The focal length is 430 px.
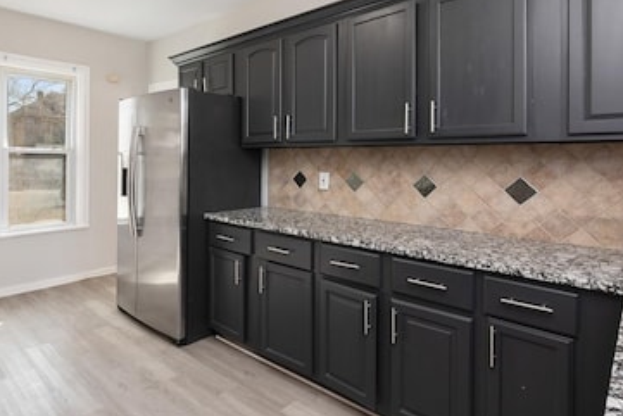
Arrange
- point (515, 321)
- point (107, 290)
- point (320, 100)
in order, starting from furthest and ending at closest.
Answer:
point (107, 290) → point (320, 100) → point (515, 321)

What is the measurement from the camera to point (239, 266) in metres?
2.88

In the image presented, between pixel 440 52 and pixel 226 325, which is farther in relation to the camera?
pixel 226 325

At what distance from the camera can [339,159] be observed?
3.11 metres

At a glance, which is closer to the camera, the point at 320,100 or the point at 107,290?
the point at 320,100

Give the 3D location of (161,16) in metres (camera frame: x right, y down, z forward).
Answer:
(-1.43, -1.81, 3.66)

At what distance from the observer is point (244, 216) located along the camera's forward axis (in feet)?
9.87

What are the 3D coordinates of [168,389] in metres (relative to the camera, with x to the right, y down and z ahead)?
(-0.84, 1.02, 2.46)

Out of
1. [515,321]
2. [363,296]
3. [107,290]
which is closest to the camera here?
[515,321]

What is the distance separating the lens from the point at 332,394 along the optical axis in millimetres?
2536

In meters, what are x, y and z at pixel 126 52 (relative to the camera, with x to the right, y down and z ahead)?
(-2.06, -1.73, 4.28)

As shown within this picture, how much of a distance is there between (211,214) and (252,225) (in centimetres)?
48

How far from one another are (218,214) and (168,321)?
33.2 inches

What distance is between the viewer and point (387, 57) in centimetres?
240

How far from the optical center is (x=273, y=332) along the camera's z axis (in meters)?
2.73

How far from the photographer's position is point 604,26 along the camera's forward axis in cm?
184

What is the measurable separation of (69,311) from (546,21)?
376cm

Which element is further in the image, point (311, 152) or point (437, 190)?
point (311, 152)

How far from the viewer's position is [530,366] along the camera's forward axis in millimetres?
1888

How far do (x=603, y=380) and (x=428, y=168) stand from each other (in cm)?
130

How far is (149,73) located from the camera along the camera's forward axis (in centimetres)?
453

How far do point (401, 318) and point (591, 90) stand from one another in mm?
1258

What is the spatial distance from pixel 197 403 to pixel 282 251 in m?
0.94
